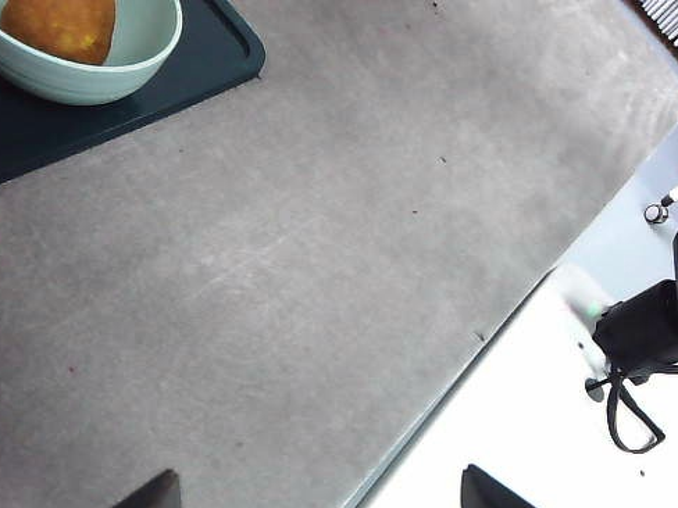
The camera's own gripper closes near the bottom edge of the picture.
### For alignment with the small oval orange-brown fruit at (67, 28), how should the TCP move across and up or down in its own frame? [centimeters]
Left 13.6 centimeters, up 10.5 centimeters.

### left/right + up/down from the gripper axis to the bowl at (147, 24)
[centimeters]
Left 10.5 centimeters, up 11.2 centimeters.

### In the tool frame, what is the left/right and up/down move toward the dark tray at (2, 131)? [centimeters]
Left 17.5 centimeters, up 5.4 centimeters.

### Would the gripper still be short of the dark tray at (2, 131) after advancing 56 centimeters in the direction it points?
Nope.

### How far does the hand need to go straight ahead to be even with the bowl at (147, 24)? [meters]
Approximately 0.312 meters.

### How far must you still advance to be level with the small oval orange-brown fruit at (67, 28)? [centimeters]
Approximately 26.5 centimeters.

